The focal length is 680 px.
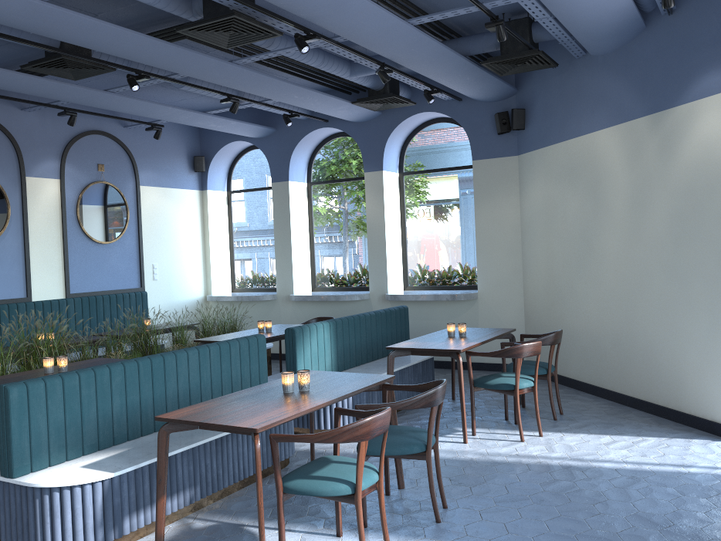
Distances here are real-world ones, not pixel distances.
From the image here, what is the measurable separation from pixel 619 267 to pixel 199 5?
447cm

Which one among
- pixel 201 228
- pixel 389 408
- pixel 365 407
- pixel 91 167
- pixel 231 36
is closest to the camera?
pixel 389 408

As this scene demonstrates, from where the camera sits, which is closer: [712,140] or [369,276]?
[712,140]

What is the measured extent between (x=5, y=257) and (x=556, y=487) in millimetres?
6786

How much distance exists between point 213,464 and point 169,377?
2.20ft

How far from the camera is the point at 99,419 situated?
163 inches

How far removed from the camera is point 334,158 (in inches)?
406

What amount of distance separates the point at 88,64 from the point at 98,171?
313 centimetres

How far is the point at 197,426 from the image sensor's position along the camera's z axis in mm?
3691

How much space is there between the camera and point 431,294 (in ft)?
28.7

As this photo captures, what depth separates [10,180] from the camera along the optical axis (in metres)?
8.20

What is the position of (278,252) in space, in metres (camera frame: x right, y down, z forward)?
(-1.24, -0.27, 10.31)

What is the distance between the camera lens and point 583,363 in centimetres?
725

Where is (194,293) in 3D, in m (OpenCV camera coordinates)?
(-2.62, 0.36, 10.81)

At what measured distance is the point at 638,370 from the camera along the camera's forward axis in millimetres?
6378

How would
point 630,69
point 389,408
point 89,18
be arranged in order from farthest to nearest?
point 630,69 > point 89,18 > point 389,408

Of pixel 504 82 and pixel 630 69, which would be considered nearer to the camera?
pixel 630 69

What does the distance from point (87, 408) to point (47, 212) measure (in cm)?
534

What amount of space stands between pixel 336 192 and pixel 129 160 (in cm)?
301

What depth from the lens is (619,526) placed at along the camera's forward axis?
12.5 ft

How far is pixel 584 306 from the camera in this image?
282 inches

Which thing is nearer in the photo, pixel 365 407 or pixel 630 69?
pixel 365 407

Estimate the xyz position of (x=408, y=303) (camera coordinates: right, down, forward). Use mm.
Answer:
(651, 447, 9239)
